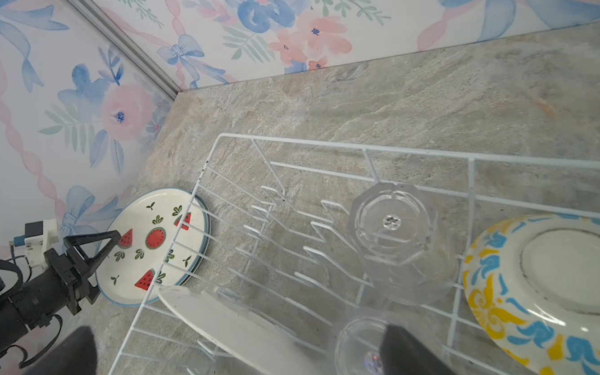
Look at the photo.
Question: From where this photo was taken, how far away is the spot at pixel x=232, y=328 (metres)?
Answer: 0.241 metres

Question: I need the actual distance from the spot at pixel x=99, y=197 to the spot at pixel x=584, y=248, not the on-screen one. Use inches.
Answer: 30.1 inches

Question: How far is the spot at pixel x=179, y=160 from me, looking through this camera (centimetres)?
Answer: 61.8 centimetres

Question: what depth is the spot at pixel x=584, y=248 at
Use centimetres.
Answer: 24.2 centimetres

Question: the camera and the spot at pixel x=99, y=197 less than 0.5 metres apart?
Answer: no

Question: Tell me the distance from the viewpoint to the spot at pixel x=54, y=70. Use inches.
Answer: 21.0 inches

